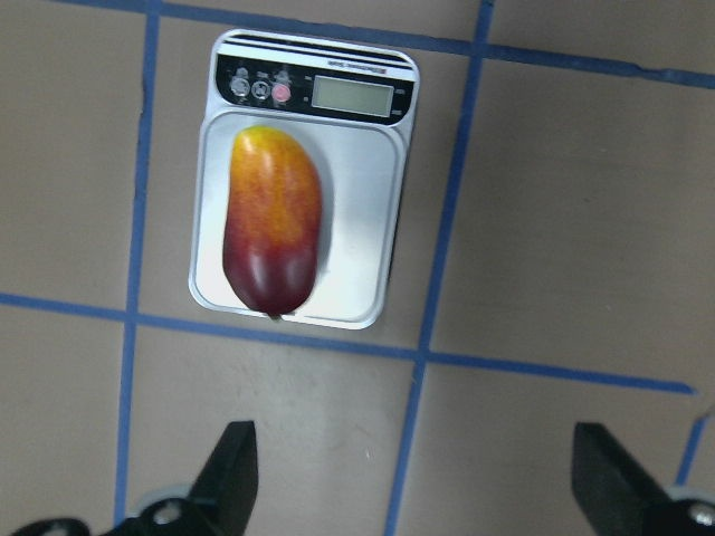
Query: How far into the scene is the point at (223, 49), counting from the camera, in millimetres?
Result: 357 mm
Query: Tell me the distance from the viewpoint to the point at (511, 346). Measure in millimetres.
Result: 430 mm
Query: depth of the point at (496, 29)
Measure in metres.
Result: 0.376 m
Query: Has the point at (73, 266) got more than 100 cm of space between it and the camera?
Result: No
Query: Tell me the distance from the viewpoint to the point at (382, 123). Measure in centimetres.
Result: 36.3 cm
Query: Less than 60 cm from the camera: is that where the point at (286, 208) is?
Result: Yes
